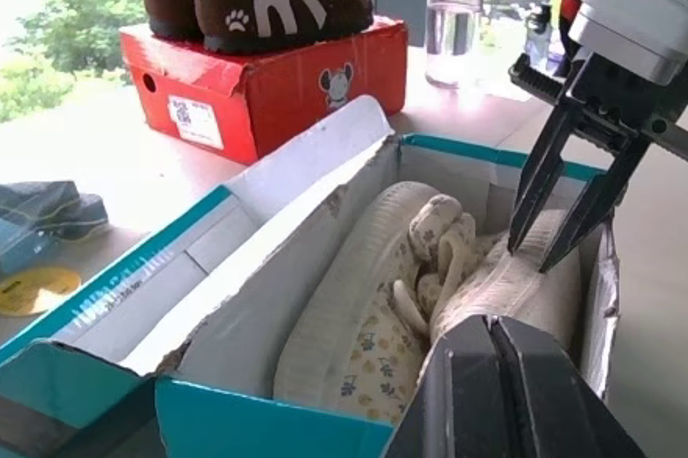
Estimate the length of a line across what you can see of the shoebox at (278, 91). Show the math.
True size ≈ 23.8 cm
Edge pixels: (140, 96), (404, 87)
Size in pixels = sqrt((404 - 140)^2 + (96 - 87)^2) = 264 px
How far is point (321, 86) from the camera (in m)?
0.510
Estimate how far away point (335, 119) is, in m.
0.356
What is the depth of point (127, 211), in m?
0.430
